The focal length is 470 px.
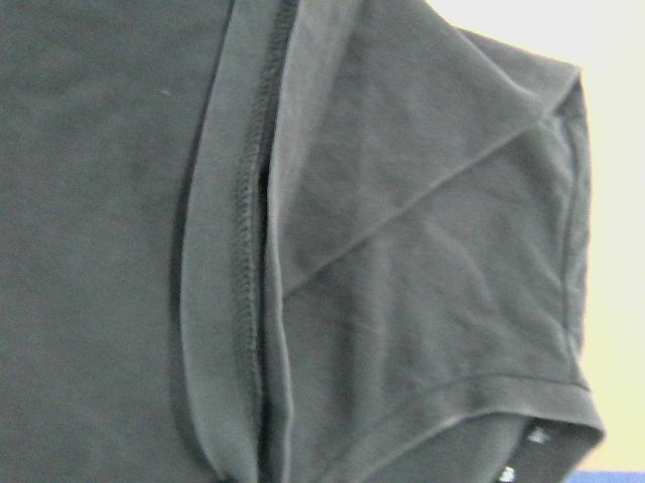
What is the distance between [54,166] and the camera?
152mm

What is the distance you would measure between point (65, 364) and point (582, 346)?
0.197 m

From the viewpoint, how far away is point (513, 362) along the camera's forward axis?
7.22 inches

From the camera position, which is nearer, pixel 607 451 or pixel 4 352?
pixel 4 352

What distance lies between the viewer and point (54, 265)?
150 mm

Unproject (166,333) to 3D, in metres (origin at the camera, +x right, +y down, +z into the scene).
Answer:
(-0.053, 0.032, 0.158)

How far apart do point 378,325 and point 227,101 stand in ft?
0.324

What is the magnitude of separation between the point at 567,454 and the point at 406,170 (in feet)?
0.450

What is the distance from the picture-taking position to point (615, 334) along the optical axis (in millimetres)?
209

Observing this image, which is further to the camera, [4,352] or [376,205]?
[376,205]

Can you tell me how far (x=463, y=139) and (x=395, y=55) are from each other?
0.143 ft

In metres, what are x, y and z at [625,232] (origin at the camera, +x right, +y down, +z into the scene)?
(0.139, -0.003, 0.214)

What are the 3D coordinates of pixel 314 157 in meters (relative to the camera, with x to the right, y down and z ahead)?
(-0.003, -0.031, 0.176)

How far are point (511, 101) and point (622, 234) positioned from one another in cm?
8.3

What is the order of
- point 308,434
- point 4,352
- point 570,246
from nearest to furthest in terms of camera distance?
point 4,352 < point 308,434 < point 570,246

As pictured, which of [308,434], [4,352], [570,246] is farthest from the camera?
[570,246]

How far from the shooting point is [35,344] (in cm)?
14.8

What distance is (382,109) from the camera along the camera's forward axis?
0.184 metres

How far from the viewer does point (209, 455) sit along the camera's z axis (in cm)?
15.9

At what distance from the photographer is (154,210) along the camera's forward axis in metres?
0.159

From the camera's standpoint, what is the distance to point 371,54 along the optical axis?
0.608ft

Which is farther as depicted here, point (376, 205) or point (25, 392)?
point (376, 205)

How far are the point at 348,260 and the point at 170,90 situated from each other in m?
0.087
